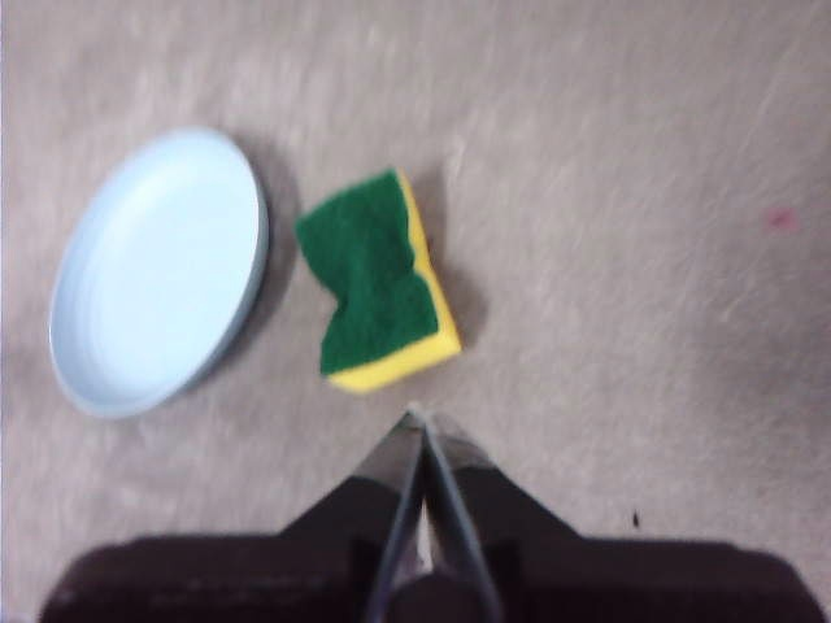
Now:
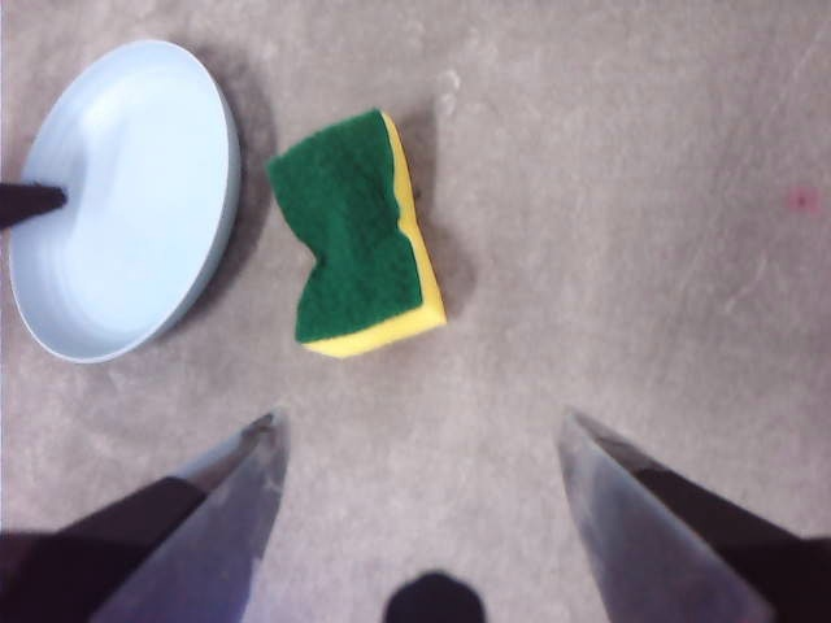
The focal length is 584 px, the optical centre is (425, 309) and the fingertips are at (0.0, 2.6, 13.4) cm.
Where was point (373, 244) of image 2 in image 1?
[391, 282]
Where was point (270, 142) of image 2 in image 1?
[296, 210]
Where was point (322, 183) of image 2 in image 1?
[344, 234]
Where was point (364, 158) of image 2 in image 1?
[381, 210]
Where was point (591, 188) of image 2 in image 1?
[588, 225]
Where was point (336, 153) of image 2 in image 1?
[356, 207]
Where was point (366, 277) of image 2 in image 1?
[386, 310]
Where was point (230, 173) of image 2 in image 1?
[260, 234]
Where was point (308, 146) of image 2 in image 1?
[331, 202]
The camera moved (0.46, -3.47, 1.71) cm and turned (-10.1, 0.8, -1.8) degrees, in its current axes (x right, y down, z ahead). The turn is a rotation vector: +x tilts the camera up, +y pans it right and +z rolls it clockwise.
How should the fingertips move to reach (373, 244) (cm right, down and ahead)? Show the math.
In image 1: (391, 282)
Lens distortion: small
Without the rotation = (391, 282) rotated by (10.1, -0.8, 1.8) degrees = (384, 176)
Disparity in y = 176 - 244 = -68 px
Pixels from centre = 176 - 309 = -133 px
Depth = (focal length × move down - pixels from centre × move ahead) / disparity = (584 × (-3.47) - (-133) × 1.71) / (-68) = (-2026.48 - (-227.43)) / (-68) = -1799.05 / (-68) = 26.5 cm
Right of the camera = (x - centre x) × depth / focal length = (373 - 425) × 26.5 / 584 = -2.4 cm
Down from the camera = (y - centre y) × depth / focal length = (244 - 309) × 26.5 / 584 = -2.9 cm
Offset = (right, down, depth) - fingertips = (-2.4, -2.9, 26.5) - (0.0, 2.6, 13.4) = (-2.4, -5.5, 13.1) cm
Would closing now pinch that exact spot? no
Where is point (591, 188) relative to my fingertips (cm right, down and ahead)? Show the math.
In image 1: (588, 225)
Lens distortion: small
Without the rotation = (588, 225) rotated by (10.1, -0.8, 1.8) degrees = (590, 122)
Disparity in y = 122 - 188 = -66 px
Pixels from centre = 122 - 309 = -187 px
Depth = (focal length × move down - pixels from centre × move ahead) / disparity = (584 × (-3.47) - (-187) × 1.71) / (-66) = (-2026.48 - (-319.77)) / (-66) = -1706.71 / (-66) = 25.9 cm
Right of the camera = (x - centre x) × depth / focal length = (591 - 425) × 25.9 / 584 = 7.4 cm
Down from the camera = (y - centre y) × depth / focal length = (188 - 309) × 25.9 / 584 = -5.4 cm
Offset = (right, down, depth) - fingertips = (7.4, -5.4, 25.9) - (0.0, 2.6, 13.4) = (7.4, -8.0, 12.5) cm
Would closing now pinch that exact spot? no
